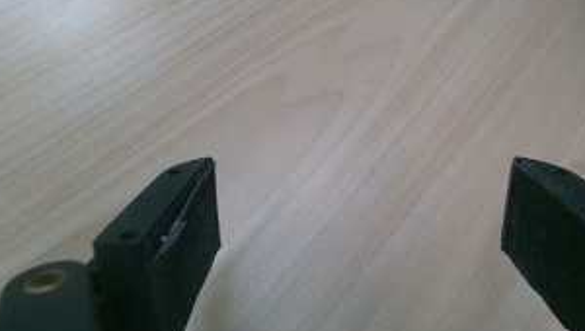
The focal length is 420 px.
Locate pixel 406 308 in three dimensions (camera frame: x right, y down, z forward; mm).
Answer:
(35, 44, 127)

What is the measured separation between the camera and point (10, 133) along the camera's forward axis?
0.486 ft

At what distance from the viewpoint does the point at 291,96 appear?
6.43 inches

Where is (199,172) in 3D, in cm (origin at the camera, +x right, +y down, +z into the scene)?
(-2.0, 0.1, 9.3)

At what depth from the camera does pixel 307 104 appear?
16.2 centimetres

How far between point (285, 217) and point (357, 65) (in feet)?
0.24

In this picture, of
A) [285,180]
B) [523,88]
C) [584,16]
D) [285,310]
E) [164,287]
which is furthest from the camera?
[584,16]

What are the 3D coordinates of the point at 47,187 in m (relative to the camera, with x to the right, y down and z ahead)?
(-0.078, 0.007, 0.140)

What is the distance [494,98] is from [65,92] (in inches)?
6.54

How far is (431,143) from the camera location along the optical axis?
157mm

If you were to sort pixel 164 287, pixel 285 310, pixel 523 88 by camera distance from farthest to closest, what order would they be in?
1. pixel 523 88
2. pixel 285 310
3. pixel 164 287

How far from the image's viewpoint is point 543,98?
6.74 inches

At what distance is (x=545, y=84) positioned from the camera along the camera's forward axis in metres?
0.17

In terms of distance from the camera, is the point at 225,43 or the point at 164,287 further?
the point at 225,43

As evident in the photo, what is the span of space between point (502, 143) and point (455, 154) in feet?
0.07

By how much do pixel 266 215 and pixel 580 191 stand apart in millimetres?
89

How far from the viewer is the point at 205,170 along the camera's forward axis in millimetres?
96

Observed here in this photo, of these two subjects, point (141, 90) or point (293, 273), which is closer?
point (293, 273)

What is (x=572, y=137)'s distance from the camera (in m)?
0.16

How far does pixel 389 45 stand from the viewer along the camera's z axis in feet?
0.59

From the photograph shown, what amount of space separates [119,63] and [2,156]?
5.1 cm

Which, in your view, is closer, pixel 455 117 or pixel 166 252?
pixel 166 252

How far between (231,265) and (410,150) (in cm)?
7.6
